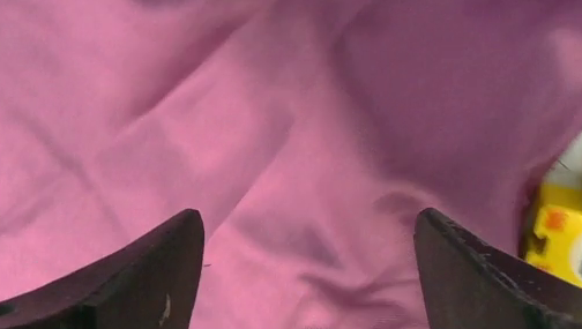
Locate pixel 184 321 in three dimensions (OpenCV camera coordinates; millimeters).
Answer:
(-27, 40, 130)

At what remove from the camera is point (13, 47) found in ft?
0.860

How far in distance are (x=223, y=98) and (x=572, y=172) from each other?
150mm

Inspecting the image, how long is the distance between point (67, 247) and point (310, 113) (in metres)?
0.188

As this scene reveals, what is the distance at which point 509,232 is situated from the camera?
0.665 ft

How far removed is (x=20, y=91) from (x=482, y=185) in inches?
9.48

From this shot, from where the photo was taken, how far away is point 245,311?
281 mm

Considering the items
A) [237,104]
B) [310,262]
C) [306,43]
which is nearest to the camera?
[306,43]

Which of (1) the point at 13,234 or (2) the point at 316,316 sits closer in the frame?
(2) the point at 316,316

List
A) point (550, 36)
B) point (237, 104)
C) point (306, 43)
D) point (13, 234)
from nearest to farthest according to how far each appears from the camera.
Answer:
point (550, 36) → point (306, 43) → point (237, 104) → point (13, 234)

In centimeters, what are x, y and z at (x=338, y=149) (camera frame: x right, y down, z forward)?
(2.1, -0.7, 22.0)

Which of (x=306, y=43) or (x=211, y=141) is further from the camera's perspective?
(x=211, y=141)

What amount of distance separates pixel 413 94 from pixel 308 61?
1.79 inches

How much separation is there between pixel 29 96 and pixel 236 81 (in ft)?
0.412

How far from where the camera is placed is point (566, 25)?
16.9 centimetres

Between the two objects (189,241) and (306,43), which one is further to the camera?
(306,43)

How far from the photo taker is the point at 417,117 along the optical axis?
20.2 centimetres

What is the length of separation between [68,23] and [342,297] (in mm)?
190

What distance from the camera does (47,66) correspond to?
0.850ft

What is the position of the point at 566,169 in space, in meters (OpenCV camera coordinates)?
(0.108, 0.002, 0.190)

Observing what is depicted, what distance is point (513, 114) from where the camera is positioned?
18.8 cm

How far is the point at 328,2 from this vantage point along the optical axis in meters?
0.194

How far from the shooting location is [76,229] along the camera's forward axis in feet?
0.995
